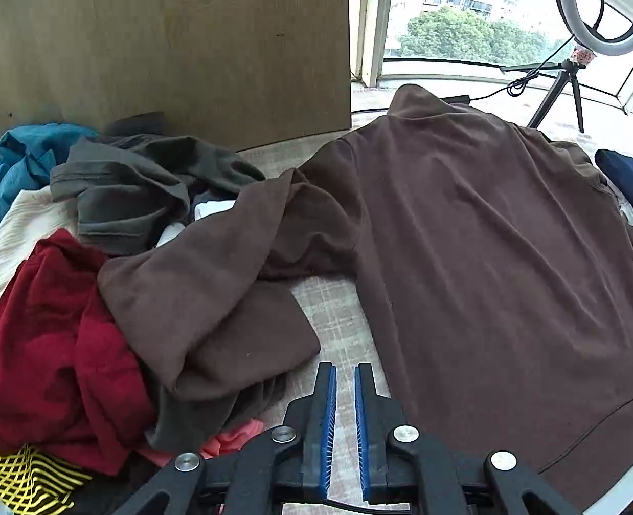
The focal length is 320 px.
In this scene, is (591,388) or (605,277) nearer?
(591,388)

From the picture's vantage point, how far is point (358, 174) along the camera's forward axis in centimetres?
31.3

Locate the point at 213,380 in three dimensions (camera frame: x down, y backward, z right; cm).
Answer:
(7.6, -18.2, -6.7)

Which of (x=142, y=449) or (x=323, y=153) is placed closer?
(x=142, y=449)

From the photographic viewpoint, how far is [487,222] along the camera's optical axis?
298mm

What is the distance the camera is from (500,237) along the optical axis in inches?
11.46

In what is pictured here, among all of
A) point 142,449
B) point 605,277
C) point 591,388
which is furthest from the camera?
point 605,277

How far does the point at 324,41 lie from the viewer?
0.286m

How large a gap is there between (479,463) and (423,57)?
599mm

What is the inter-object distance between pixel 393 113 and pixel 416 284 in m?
0.231

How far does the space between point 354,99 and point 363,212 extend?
0.199 metres

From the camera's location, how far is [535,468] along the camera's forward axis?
18.9 cm

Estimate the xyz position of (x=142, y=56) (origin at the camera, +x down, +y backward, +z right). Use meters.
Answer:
(-0.225, -0.256, -0.197)

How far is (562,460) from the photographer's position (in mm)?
188

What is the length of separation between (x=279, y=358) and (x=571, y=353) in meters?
0.294

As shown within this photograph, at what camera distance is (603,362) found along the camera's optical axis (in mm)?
229

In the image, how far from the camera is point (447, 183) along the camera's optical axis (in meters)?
0.316

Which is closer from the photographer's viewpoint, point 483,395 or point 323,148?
point 483,395

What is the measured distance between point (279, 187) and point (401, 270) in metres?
0.126

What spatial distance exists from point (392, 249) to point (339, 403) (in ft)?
0.465

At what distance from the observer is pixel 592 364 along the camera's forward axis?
0.229 m

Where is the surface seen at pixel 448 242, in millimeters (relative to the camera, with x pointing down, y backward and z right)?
(-16, -285, 126)

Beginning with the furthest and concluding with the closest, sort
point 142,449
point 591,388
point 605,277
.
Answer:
point 605,277 > point 591,388 > point 142,449
